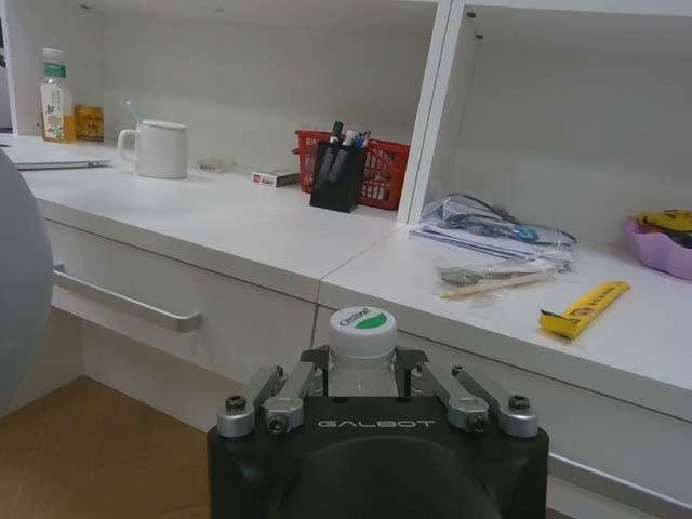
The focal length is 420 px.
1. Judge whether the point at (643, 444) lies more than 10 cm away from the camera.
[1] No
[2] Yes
2
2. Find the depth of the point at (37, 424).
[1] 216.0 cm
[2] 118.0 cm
2
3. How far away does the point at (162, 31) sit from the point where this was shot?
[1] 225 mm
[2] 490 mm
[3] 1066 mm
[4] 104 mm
3
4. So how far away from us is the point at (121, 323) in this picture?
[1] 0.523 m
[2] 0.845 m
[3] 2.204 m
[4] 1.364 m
1
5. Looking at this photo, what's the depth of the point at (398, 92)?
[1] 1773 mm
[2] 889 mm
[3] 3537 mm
2
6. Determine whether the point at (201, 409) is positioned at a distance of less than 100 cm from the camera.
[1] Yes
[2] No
2
